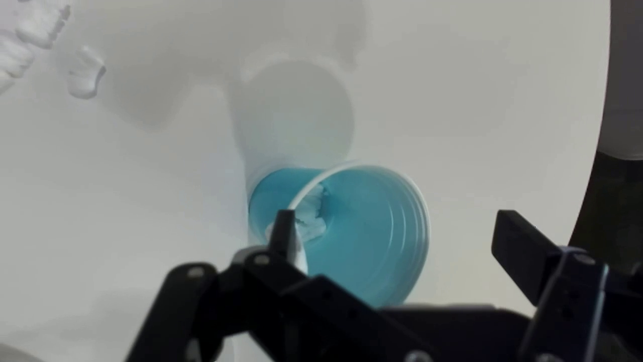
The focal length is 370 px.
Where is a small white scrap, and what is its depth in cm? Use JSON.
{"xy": [86, 74], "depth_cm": 22.2}
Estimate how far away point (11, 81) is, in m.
0.209
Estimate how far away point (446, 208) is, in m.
0.370
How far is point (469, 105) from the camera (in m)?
0.360
